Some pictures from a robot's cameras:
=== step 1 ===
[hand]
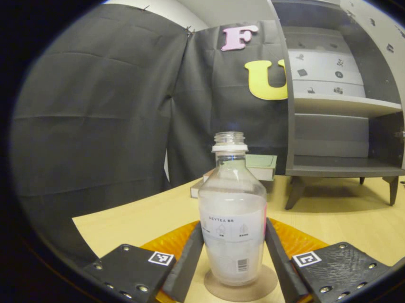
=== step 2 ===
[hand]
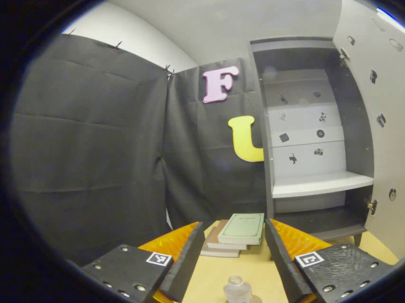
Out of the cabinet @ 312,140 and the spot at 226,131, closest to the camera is the cabinet @ 312,140.
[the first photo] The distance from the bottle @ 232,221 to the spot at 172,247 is 56 mm.
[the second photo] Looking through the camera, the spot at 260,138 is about 908 mm away.
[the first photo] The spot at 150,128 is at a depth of 961 mm.
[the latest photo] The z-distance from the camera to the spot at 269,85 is 707 mm.
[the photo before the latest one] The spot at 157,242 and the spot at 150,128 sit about 948 mm from each other.
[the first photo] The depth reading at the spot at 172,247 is 96 mm.
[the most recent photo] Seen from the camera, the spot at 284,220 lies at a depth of 571 mm.
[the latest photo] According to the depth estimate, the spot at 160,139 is 1197 mm from the camera.
